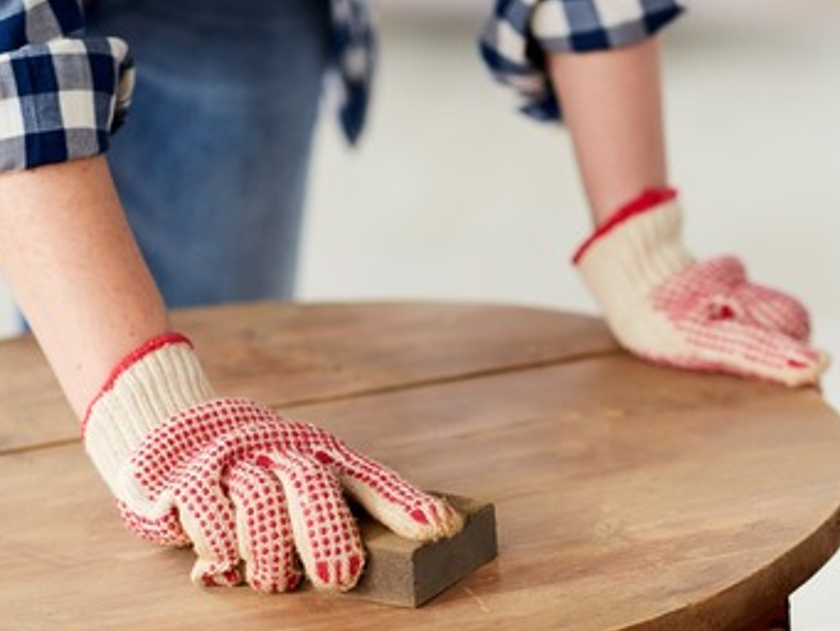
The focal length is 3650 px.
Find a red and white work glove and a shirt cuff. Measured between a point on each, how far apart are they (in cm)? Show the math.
Red and white work glove: pixel (242, 479), depth: about 160.2 cm
Shirt cuff: pixel (20, 107), depth: about 163.7 cm
Gap across the image: about 19.6 cm
Depth gap = 163.7 - 160.2 = 3.5 cm
Total distance = sqrt(gap across the image^2 + depth gap^2) = sqrt(19.6^2 + 3.5^2) = 19.9 cm
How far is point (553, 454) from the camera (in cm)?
175.5
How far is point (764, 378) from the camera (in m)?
1.845
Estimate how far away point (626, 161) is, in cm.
193.4
